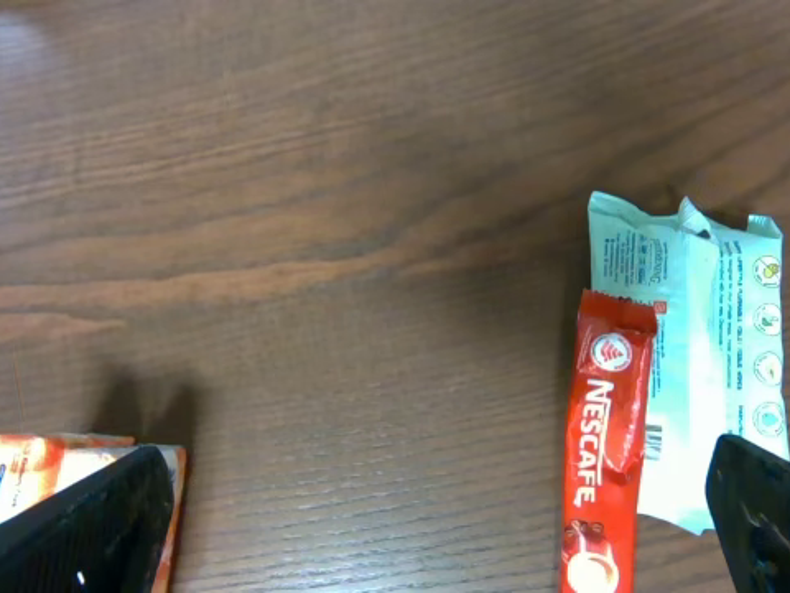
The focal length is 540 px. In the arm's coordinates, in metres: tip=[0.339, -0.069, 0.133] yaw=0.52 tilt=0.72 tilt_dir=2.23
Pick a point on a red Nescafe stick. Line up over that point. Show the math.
Red Nescafe stick: at (606, 445)
Spot straight below the gripper: (466, 466)
Offset right in the picture ~ 0.054 m
Offset up in the picture ~ 0.010 m
Picture right, in the arm's axes = (cos(yaw), sin(yaw)) = (cos(0.52), sin(0.52)) = (0.868, 0.497)
Picture up, in the arm's axes = (-sin(yaw), cos(yaw)) = (-0.497, 0.868)
Move = offset right * picture right + offset up * picture up = 0.054 * (0.868, 0.497) + 0.010 * (-0.497, 0.868) = (0.042, 0.036) m
Goal = tip + move = (0.339, -0.069) + (0.042, 0.036) = (0.381, -0.033) m
Distance to move = sqrt(0.042**2 + 0.036**2) = 0.055 m
Lined up before moving (within 0.02 m)? 0.055 >= 0.02, so no
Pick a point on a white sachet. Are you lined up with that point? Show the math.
White sachet: at (723, 371)
Spot straight below the gripper: (466, 466)
Offset right in the picture ~ 0.101 m
Offset up in the picture ~ 0.037 m
Picture right, in the arm's axes = (cos(yaw), sin(yaw)) = (cos(0.52), sin(0.52)) = (0.868, 0.497)
Picture up, in the arm's axes = (-sin(yaw), cos(yaw)) = (-0.497, 0.868)
Move = offset right * picture right + offset up * picture up = 0.101 * (0.868, 0.497) + 0.037 * (-0.497, 0.868) = (0.069, 0.082) m
Goal = tip + move = (0.339, -0.069) + (0.069, 0.082) = (0.408, 0.013) m
Distance to move = sqrt(0.069**2 + 0.082**2) = 0.107 m
Lined up (within 0.02 m)? 0.107 >= 0.02, so no
